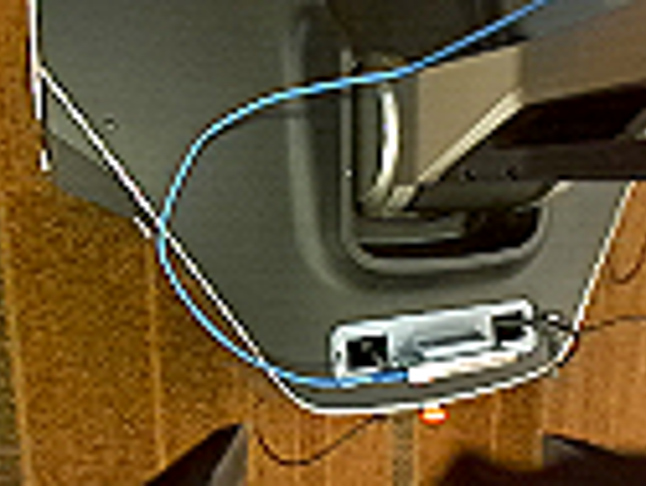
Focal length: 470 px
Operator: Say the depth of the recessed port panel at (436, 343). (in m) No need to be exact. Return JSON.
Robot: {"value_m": 0.44}
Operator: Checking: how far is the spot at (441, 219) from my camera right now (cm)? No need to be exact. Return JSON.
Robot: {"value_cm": 48}
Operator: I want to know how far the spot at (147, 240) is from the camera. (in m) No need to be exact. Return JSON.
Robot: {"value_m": 0.67}
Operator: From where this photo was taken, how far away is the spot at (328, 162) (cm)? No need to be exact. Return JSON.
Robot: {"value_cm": 38}
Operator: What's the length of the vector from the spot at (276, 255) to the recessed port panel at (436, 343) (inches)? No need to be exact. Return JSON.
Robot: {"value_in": 7}
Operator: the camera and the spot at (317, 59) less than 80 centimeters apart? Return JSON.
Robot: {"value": true}
